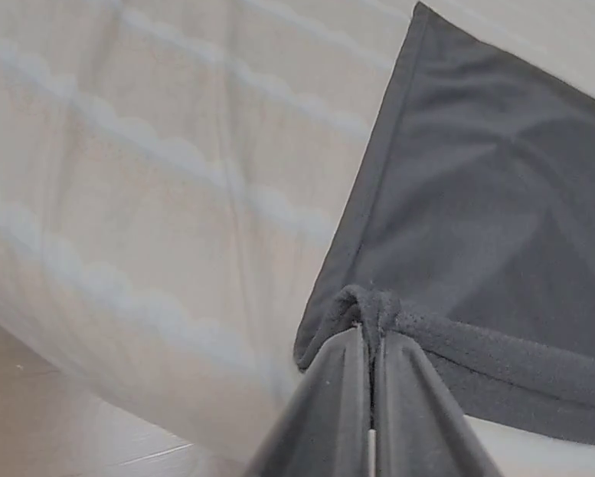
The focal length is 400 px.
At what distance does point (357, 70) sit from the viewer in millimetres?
273

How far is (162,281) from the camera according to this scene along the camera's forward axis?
7.47 inches

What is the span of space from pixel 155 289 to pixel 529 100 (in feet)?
1.073

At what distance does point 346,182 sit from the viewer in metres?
0.231

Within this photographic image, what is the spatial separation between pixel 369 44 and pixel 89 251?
0.813 feet

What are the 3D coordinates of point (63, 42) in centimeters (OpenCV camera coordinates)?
(-15.4, -11.3, 21.7)

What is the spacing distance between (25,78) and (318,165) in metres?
0.182

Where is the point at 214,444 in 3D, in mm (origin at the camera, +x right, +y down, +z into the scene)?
(-43, 103, 197)

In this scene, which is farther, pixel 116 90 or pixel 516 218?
pixel 516 218

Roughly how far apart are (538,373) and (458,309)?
6.1 cm

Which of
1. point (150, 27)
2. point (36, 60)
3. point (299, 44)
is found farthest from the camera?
point (299, 44)

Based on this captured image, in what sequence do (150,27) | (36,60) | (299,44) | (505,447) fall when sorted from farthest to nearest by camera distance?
(299,44) → (150,27) → (36,60) → (505,447)

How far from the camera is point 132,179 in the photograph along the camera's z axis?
20.2cm

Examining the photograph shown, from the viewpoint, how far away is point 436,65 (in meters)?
0.290

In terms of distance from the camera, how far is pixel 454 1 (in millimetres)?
353

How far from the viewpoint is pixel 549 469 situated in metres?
0.186

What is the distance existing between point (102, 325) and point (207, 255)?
0.193 feet

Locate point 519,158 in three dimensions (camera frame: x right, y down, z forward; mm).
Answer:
(165, -54, 263)

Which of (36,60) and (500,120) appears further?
(500,120)

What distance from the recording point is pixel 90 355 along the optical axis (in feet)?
0.619

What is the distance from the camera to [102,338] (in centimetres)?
18.3

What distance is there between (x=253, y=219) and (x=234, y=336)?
5.9 cm

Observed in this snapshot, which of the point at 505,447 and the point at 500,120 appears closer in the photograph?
the point at 505,447
